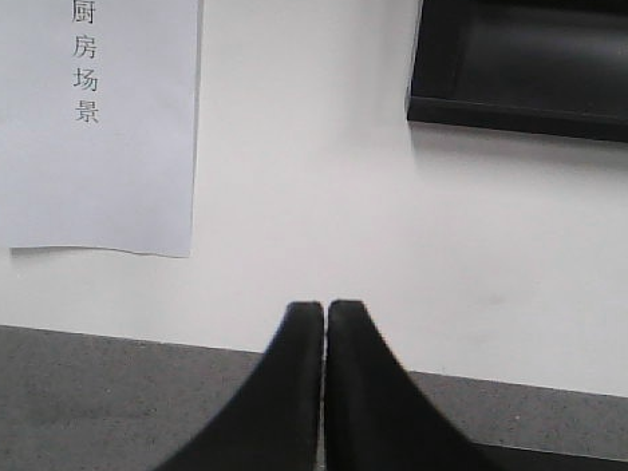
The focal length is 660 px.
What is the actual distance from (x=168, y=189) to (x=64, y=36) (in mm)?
179

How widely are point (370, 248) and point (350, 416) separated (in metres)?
0.630

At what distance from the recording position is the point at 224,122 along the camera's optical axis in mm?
669

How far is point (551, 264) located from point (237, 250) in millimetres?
329

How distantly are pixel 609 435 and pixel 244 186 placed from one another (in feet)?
1.460

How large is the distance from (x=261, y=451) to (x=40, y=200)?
69.4 centimetres

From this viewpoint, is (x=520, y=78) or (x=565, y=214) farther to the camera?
(x=565, y=214)

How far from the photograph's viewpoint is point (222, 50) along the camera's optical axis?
63.9cm

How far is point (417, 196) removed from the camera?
0.681m

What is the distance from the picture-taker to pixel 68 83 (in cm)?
65.3

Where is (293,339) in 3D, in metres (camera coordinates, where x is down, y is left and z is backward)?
(0.016, 0.003, -0.102)

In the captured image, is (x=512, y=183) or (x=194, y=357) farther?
(x=194, y=357)

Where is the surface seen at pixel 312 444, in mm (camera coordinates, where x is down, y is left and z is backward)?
(23, 0, -77)

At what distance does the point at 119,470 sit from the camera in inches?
23.99

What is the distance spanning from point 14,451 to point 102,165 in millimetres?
276

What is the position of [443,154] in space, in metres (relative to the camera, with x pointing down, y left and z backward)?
(-0.080, -0.131, -0.659)

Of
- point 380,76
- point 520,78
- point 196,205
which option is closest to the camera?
point 520,78

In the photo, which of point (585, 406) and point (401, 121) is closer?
point (401, 121)

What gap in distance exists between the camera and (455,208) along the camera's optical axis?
0.680 m

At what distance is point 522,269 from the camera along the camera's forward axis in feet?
2.285

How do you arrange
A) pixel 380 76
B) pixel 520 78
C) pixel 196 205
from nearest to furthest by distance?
pixel 520 78 < pixel 380 76 < pixel 196 205

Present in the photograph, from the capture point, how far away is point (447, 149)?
2.154 ft

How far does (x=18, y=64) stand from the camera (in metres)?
0.645
